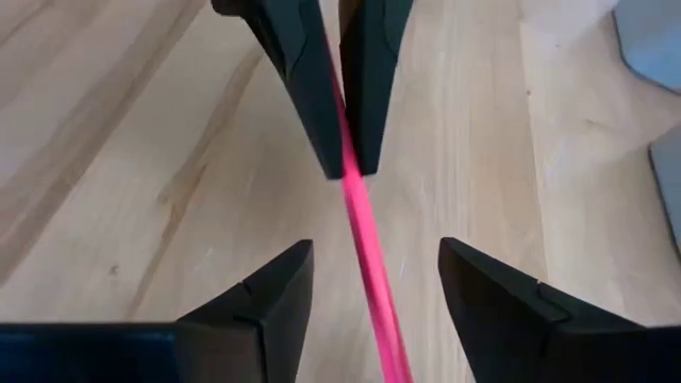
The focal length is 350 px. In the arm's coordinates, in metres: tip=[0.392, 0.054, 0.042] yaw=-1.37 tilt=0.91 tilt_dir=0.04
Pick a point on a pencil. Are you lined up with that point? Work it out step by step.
Pencil: at (368, 250)
Spot straight below the gripper: (340, 293)
Offset right in the picture: about -0.006 m, after correcting for the viewing angle (in raw pixels, the point is right of the landing spot)
Offset up in the picture: about -0.005 m, after correcting for the viewing angle (in raw pixels, the point is above the landing spot)
Picture right, in the arm's axes = (cos(yaw), sin(yaw)) = (cos(-1.37), sin(-1.37)) = (0.199, -0.980)
Picture up, in the arm's axes = (-sin(yaw), cos(yaw)) = (0.980, 0.199)
Move = offset right * picture right + offset up * picture up = -0.006 * (0.199, -0.980) + (-0.005) * (0.980, 0.199) = (-0.006, 0.005) m
New position = tip + move = (0.392, 0.054) + (-0.006, 0.005) = (0.386, 0.059) m
Length of the move = sqrt((-0.006)^2 + 0.005^2) = 0.008 m
Lined up (within 0.02 m)? 0.008 < 0.02, so yes
